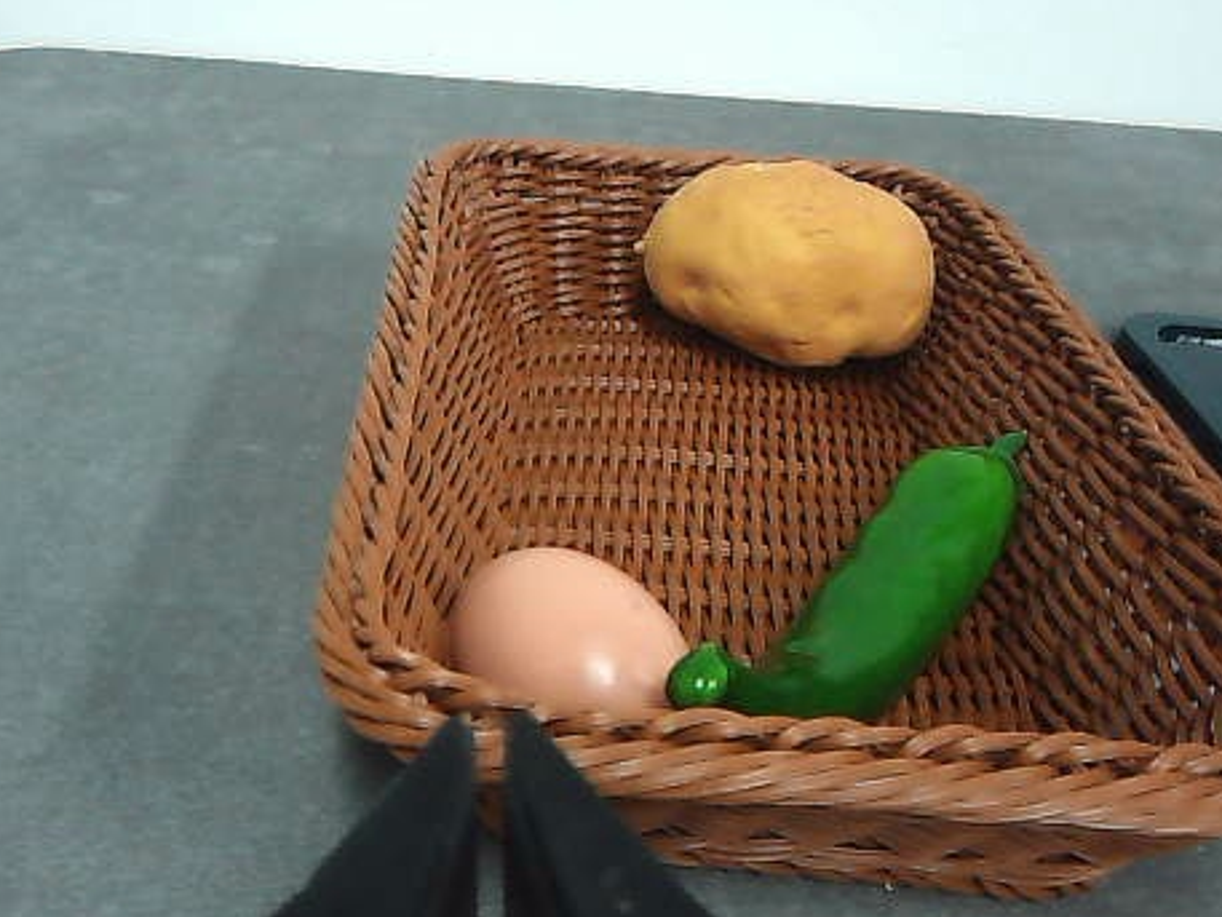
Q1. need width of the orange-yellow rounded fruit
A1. around 6.2 cm

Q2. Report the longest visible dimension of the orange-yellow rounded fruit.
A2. around 9.1 cm

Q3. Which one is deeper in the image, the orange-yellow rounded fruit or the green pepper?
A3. the orange-yellow rounded fruit

